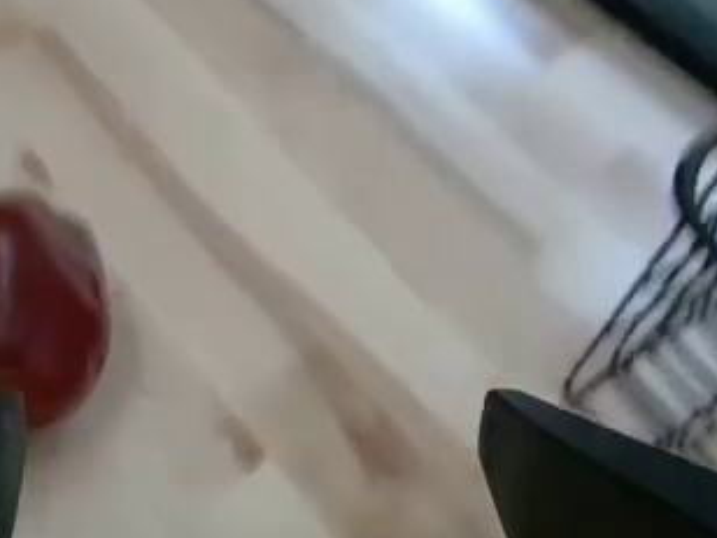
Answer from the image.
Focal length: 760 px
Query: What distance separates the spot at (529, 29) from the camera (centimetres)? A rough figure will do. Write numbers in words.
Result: forty centimetres
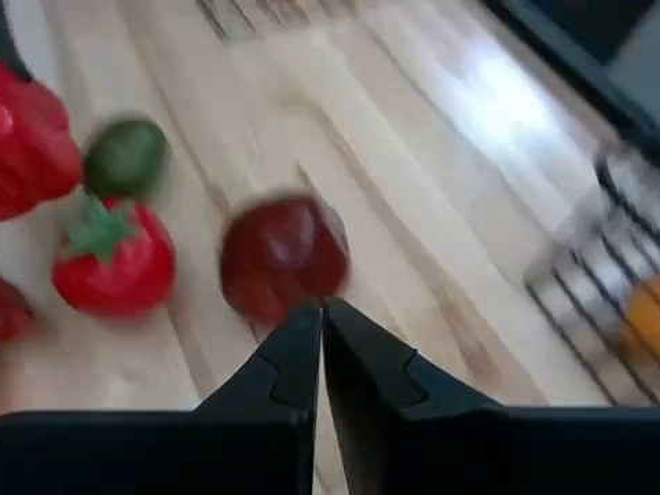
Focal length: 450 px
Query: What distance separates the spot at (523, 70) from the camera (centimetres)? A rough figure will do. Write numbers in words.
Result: forty-four centimetres
